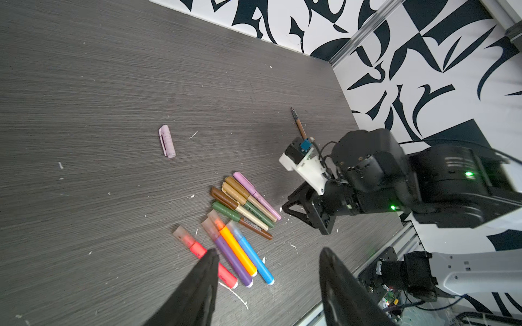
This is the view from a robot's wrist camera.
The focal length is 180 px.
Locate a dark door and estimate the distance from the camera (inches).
not in view
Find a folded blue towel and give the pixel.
not found
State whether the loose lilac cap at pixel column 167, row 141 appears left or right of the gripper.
left
